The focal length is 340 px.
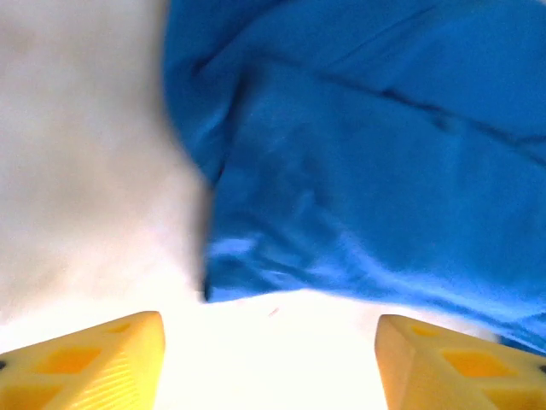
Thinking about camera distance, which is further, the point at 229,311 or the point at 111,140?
the point at 229,311

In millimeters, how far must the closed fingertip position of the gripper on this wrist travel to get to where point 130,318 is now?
37

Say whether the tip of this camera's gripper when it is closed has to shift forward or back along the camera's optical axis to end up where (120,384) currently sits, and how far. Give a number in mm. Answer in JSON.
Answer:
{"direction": "back", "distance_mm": 25}

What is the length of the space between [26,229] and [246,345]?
4.45 inches

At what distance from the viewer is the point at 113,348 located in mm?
70

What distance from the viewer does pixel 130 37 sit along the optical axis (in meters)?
0.121

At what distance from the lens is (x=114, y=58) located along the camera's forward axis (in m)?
0.119

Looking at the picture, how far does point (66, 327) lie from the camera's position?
0.435 feet

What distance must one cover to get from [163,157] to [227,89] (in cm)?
3.7

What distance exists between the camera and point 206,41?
131 millimetres

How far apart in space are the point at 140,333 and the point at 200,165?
78mm

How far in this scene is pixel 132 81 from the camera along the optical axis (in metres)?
0.124

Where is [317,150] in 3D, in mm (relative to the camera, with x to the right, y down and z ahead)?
(23, -25, 150)

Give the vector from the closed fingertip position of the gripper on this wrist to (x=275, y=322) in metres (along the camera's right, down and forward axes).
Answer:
(0.003, 0.027, 0.087)

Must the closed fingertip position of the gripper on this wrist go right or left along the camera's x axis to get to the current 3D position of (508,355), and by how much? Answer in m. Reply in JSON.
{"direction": "right", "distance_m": 0.049}

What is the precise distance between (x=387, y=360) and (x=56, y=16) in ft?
0.476

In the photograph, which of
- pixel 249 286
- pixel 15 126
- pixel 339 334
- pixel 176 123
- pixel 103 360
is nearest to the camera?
pixel 103 360

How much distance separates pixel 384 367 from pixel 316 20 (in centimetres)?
13.5

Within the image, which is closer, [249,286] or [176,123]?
[176,123]

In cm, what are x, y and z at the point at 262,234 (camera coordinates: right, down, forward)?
(-0.2, 1.2, 15.2)

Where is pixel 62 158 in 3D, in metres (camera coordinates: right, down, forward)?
(-0.072, -0.017, 0.116)

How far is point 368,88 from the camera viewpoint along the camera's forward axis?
0.532 feet

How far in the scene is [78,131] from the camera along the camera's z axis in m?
0.118

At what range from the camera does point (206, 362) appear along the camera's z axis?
0.162 metres

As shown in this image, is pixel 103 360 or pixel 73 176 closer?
pixel 103 360

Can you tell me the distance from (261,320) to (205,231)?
60 millimetres

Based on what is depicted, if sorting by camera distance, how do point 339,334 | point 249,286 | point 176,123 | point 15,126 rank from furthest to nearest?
point 339,334
point 249,286
point 176,123
point 15,126
